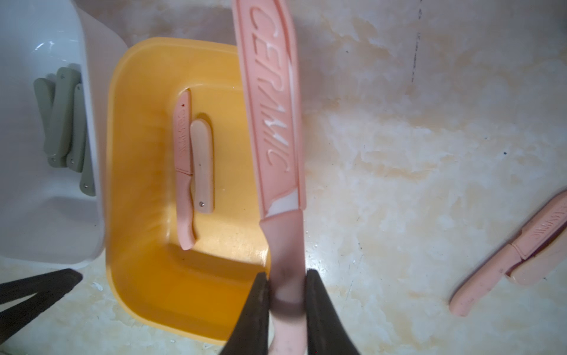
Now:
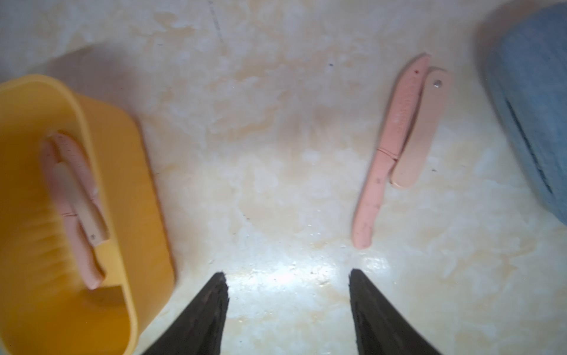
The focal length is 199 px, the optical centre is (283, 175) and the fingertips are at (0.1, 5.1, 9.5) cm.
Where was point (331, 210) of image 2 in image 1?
[440, 272]
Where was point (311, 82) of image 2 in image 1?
[478, 159]
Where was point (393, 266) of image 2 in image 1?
[470, 336]
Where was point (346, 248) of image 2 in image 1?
[437, 307]
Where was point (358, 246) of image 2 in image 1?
[454, 312]
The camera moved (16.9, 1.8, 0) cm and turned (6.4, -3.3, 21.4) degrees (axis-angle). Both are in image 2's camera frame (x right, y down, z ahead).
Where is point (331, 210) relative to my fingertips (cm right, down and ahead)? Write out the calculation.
In image 1: (440, 272)
Lens distortion: small
Without the rotation = (440, 272) rotated by (-6.4, 3.3, -21.4) degrees = (500, 232)
Parallax in x = 500 - 331 = 169 px
Pixels from centre = 500 - 283 = 217 px
Depth = (focal length * move right - pixels from centre * move ahead) / parallax = (199 * 16.9 - 217 * 0) / 169 = (3363.1 - 0) / 169 = 3363.1 / 169 = 19.9 cm
Right of the camera ≈ 4.7 cm
Down from the camera ≈ 3.3 cm
From the fingertips = (right, down, depth) - fingertips = (4.7, 3.3, 19.9) - (0.1, 5.1, 9.5) = (4.6, -1.8, 10.4) cm
Between the fingers? no
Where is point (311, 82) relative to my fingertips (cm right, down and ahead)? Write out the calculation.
In image 1: (478, 159)
Lens distortion: small
Without the rotation = (478, 159) rotated by (-6.4, 3.3, -21.4) degrees = (480, 106)
Parallax in x = 480 - 311 = 169 px
Pixels from centre = 480 - 283 = 197 px
Depth = (focal length * move right - pixels from centre * move ahead) / parallax = (199 * 16.9 - 197 * 0) / 169 = (3363.1 - 0) / 169 = 3363.1 / 169 = 19.9 cm
Right of the camera ≈ 2.7 cm
Down from the camera ≈ -8.6 cm
From the fingertips = (right, down, depth) - fingertips = (2.7, -8.6, 19.9) - (0.1, 5.1, 9.5) = (2.6, -13.7, 10.4) cm
Between the fingers? no
